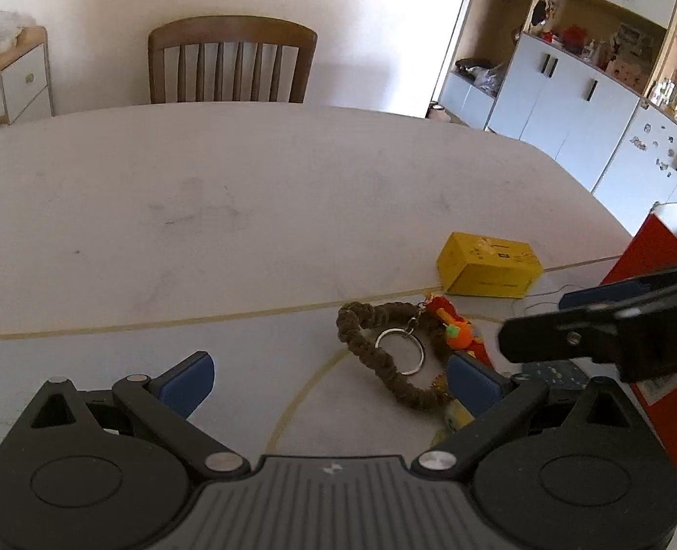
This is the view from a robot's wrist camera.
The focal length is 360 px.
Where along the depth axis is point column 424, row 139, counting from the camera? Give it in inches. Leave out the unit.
16.1

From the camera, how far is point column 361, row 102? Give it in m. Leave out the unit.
1.125

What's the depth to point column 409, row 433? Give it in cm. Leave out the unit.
16.1

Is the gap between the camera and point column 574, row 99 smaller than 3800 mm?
Yes

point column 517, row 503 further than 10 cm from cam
No

